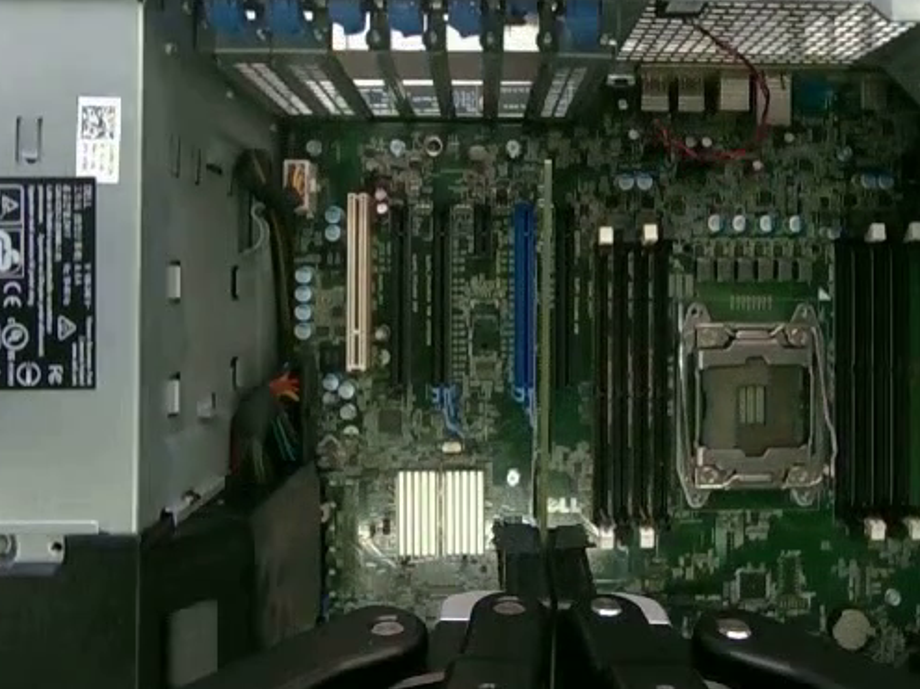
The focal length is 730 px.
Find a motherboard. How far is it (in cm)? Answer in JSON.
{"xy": [625, 322], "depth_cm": 36.9}
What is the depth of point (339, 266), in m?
0.364
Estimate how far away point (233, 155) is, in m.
0.300
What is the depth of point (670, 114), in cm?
37.0
